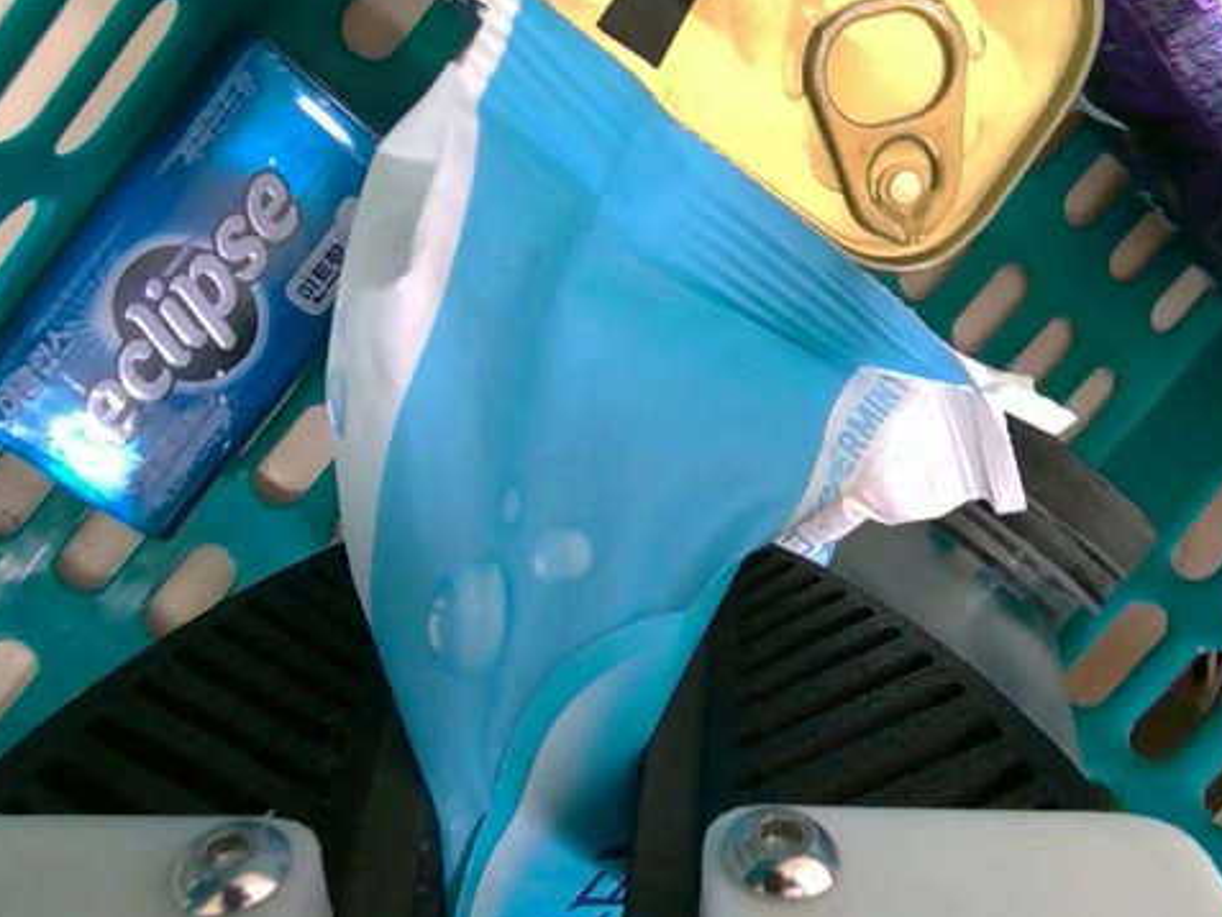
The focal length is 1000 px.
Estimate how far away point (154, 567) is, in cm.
18.9
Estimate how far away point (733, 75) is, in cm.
14.0
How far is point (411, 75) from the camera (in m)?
0.173
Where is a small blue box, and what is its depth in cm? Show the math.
Location: (180, 313)
Edges: (54, 476), (340, 105)
Size in the image = sqrt((340 - 54)**2 + (476 - 105)**2) = 468 px
Real size ~ 7.5 cm
Distance from the camera = focal length * real size / size in the image = 1000 * 7.5 / 468 = 16.0 cm
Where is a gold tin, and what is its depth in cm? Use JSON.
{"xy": [879, 47], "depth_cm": 14.3}
